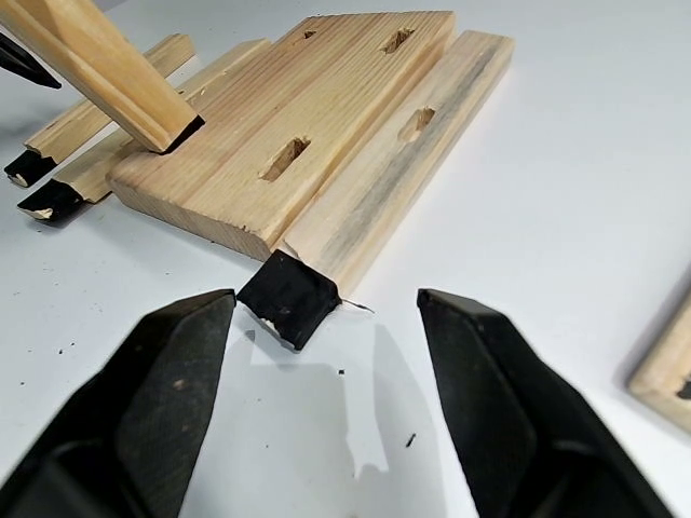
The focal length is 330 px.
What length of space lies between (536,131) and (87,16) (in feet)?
0.766

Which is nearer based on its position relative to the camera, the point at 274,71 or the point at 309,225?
the point at 309,225

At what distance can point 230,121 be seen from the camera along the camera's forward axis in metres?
0.207

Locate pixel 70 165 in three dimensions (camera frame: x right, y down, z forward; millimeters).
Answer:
(-184, -76, 224)

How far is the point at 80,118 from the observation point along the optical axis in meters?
0.269

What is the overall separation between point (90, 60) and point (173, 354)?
173mm

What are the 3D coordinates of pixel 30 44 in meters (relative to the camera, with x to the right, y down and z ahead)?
(-0.142, -0.107, 0.146)

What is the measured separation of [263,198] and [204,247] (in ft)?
0.156

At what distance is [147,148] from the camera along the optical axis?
199mm

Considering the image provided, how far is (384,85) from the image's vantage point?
193 millimetres

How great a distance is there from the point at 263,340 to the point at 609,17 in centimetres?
32.9

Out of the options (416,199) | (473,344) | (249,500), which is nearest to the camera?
(473,344)

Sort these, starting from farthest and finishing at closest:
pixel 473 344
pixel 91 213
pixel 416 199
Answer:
pixel 91 213 > pixel 416 199 > pixel 473 344

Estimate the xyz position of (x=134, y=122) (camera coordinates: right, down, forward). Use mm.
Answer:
(-113, -85, 181)

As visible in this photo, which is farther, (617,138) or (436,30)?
(436,30)

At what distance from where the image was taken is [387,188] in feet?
0.498

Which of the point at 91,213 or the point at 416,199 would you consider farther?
the point at 91,213

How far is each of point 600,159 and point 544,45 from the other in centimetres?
12.8

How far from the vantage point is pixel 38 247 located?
0.206 meters

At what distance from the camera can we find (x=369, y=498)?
9.9cm

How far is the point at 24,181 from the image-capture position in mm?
251

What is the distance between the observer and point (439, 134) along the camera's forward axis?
168 millimetres

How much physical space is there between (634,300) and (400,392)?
0.091 metres
